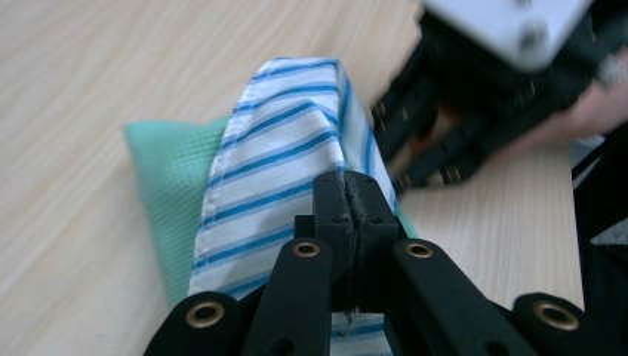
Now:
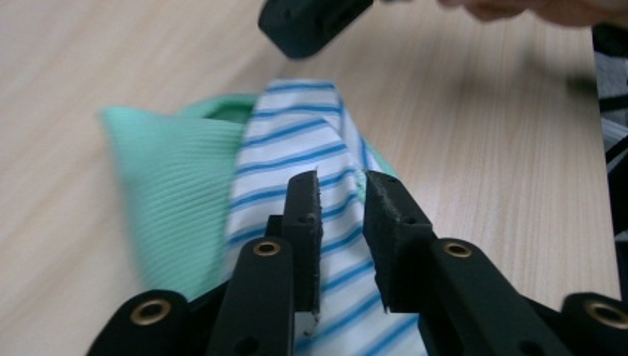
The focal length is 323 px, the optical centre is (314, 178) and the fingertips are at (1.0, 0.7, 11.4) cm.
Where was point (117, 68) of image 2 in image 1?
[143, 91]
